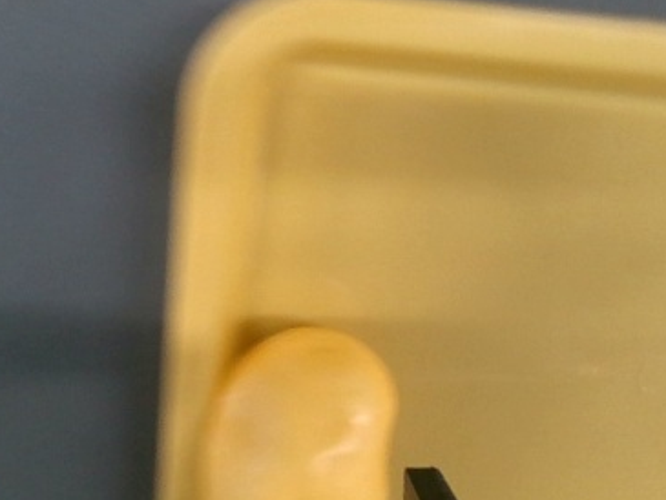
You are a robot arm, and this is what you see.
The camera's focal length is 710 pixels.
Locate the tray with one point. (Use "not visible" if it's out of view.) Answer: (533, 260)
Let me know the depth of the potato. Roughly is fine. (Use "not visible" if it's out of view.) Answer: 235 mm.
